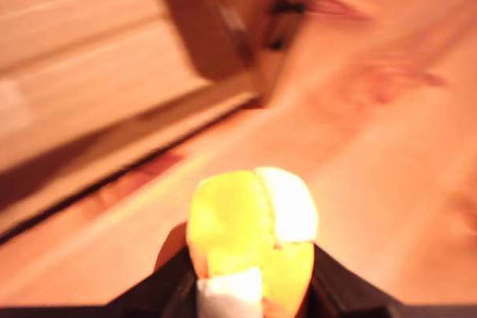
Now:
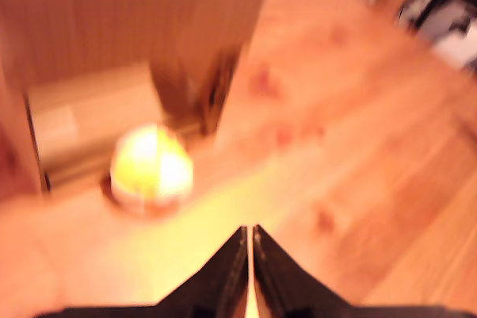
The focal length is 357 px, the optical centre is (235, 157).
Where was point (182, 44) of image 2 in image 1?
out of view
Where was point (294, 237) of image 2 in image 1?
[448, 265]
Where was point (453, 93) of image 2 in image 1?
out of view
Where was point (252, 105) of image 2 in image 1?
[318, 43]
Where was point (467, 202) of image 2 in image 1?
out of view
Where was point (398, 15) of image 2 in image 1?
out of view
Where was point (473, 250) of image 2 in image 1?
out of view
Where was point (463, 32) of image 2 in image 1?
out of view
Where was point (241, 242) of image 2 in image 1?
on the gripper
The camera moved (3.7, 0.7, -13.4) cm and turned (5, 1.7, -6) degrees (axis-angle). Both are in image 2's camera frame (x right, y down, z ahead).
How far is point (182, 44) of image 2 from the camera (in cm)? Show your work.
Match in image 1: out of view, so can't triangulate
Depth ≈ 22.0 cm
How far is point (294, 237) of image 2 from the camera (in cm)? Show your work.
Match in image 1: (448, 265)
Lens distortion: small
Corrected for the turn = (448, 265) rotated by (-5, -1.7, 6) degrees = (427, 320)
Disparity in x = 427 - 294 = 133 px
Pixels from centre = 427 - 235 = 192 px
Depth = (focal length · move right - pixels from centre · move ahead) / disparity = (357 · 3.7 - 192 · (-13.4)) / 133 = (1320.9 - (-2572.8)) / 133 = 3893.7 / 133 = 29.3 cm
